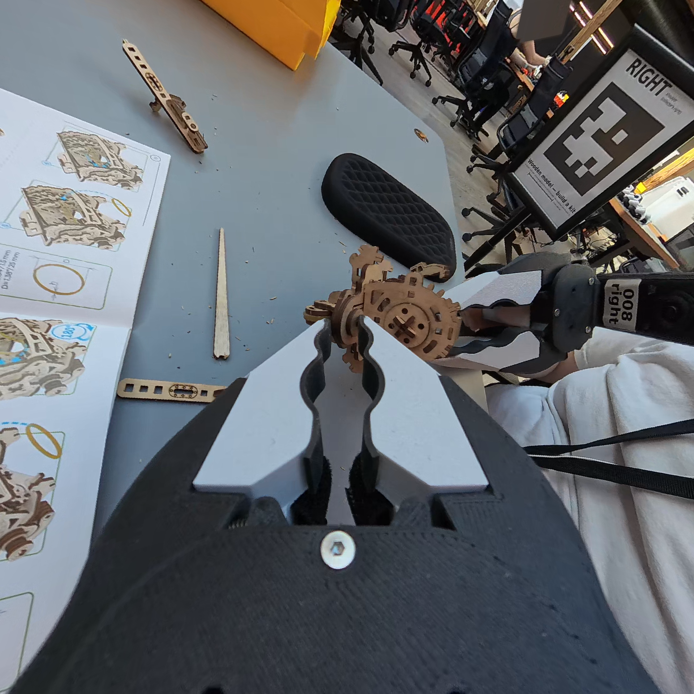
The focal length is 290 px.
Measured point to point, the slotted strip at <169, 390> and the open instruction booklet at <56, 262> are 84 mm apart.
Measured point to point, the yellow box at <285, 26> and point <317, 261> are 330 mm apart.
Measured point to point, the grey table at <262, 150> and the pointed stick at <221, 296> are 185 mm apart.
Measured point to point, point <319, 498> and the wooden gear model at <398, 319> are 112 mm apart.
Measured point to point, point <417, 10> and point <482, 56> are 961 mm apart.
